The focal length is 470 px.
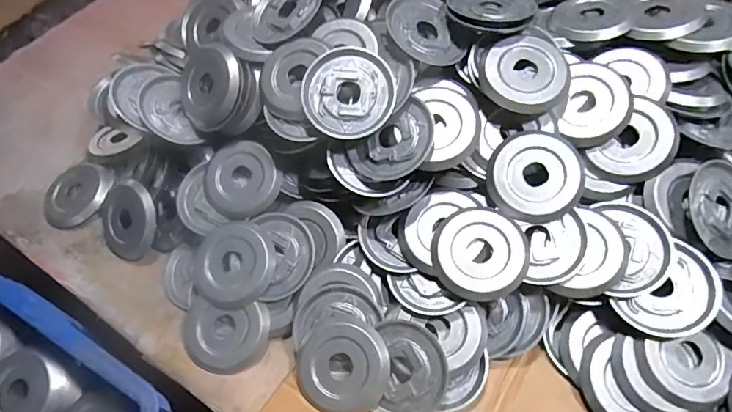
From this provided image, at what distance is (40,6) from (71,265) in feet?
4.18

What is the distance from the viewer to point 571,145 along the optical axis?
43.7cm

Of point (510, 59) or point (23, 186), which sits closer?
point (510, 59)

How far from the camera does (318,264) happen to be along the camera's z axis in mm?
464

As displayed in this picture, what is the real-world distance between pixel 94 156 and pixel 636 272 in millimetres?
634

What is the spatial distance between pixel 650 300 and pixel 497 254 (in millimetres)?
138

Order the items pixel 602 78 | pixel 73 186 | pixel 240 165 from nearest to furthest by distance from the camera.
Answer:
pixel 602 78, pixel 240 165, pixel 73 186

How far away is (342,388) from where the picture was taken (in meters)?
0.41

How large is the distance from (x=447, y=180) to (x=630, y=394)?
244 millimetres

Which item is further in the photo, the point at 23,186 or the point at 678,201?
the point at 23,186

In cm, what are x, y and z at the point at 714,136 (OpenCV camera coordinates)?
(33.1, -6.6, 44.5)

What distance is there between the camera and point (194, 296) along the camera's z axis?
1.553ft

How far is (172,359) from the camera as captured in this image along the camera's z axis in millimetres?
454

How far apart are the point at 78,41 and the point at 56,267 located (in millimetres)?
395

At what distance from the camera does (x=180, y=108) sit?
520 millimetres

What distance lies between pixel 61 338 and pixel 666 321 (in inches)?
21.15

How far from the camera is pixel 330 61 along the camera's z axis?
0.45 m

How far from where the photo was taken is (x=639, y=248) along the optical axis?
414 mm

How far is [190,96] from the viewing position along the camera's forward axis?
0.51 m

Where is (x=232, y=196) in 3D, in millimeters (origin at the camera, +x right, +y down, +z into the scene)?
(-141, -10, 497)

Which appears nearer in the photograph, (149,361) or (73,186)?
(149,361)

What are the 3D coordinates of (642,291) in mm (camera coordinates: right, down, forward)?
(240, 74, 407)

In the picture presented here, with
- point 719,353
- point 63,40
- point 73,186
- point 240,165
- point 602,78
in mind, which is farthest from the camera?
point 63,40
